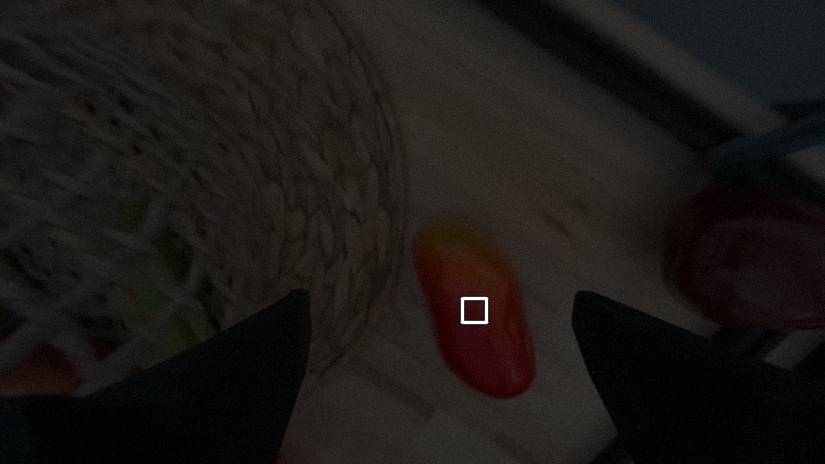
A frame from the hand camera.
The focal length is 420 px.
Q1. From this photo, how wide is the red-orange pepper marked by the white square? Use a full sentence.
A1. To fit around the red-orange pepper marked by the white square, the fingers should spread 5.6 cm.

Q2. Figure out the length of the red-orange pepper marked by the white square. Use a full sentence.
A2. Measured end to end, the red-orange pepper marked by the white square is approximately 10.9 cm.

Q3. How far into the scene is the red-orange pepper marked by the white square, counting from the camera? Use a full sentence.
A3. Along the camera's viewing axis, the red-orange pepper marked by the white square is 24.5 cm out.

